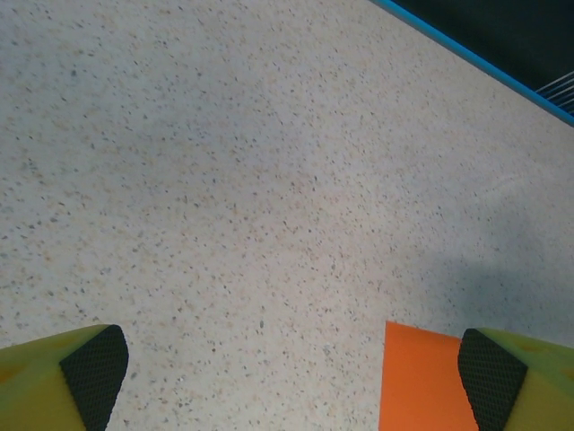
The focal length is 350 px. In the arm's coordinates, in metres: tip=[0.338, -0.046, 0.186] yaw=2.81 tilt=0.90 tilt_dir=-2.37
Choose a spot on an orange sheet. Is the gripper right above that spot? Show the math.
Orange sheet: pixel (423, 395)
Where the gripper would land: (168, 331)
Error right in the image ≈ 0.240 m
Error up in the image ≈ -0.059 m
Image right, in the arm's axes = (cos(yaw), sin(yaw)) = (cos(2.81), sin(2.81)) = (-0.946, 0.326)
Image up, in the arm's axes = (-sin(yaw), cos(yaw)) = (-0.326, -0.946)
Move = error right × image right + error up × image up = 0.240 × (-0.946, 0.326) + (-0.059) × (-0.326, -0.946) = (-0.208, 0.134) m
New position = tip + move = (0.338, -0.046) + (-0.208, 0.134) = (0.130, 0.088) m
Length of the move = √((-0.208)² + 0.134²) = 0.247 m
Lined up (within 0.02 m)? 0.247 ≥ 0.02, so no
